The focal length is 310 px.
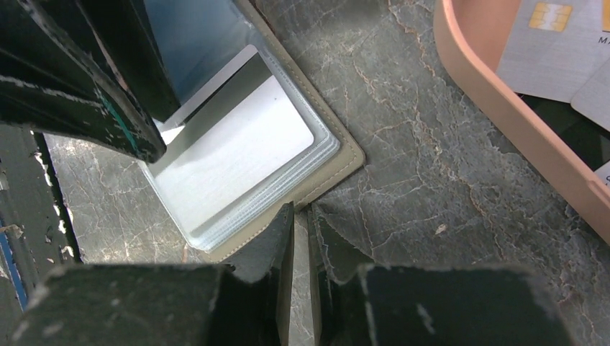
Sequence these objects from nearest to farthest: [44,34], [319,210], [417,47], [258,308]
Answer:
[258,308]
[44,34]
[417,47]
[319,210]

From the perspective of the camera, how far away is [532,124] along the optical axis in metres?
0.087

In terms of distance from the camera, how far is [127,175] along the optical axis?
0.187m

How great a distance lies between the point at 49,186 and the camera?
20.7cm

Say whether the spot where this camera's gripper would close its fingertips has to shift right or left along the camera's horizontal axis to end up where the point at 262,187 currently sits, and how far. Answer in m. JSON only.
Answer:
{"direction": "left", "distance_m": 0.019}

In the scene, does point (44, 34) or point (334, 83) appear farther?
point (334, 83)

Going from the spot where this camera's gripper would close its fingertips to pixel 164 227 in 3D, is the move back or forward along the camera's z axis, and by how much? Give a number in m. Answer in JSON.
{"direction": "forward", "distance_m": 0.035}

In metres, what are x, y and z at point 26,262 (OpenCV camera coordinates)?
(-0.202, 0.064, 0.224)

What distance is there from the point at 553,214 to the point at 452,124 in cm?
5.4

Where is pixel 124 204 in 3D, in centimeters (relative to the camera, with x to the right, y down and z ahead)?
(-11.0, 1.9, 19.1)

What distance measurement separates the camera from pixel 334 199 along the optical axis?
0.152 m

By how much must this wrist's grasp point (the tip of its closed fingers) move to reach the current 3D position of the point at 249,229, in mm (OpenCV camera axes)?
(-27, 12, 15)

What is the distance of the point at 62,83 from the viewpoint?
0.350 feet

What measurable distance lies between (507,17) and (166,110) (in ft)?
0.499

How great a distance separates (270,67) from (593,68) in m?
0.123

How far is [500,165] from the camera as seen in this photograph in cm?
13.0

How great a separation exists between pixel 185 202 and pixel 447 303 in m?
0.158

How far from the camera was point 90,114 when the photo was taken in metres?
0.118

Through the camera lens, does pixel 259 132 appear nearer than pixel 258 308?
No

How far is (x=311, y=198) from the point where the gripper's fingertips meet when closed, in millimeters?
9

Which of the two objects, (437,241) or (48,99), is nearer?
(48,99)

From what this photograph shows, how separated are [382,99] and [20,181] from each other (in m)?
0.247

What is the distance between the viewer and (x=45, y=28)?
8.6cm

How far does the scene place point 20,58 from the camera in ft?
0.325

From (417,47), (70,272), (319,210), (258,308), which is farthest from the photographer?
(319,210)

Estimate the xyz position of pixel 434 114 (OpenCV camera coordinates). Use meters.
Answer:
(0.057, -0.026, 0.134)
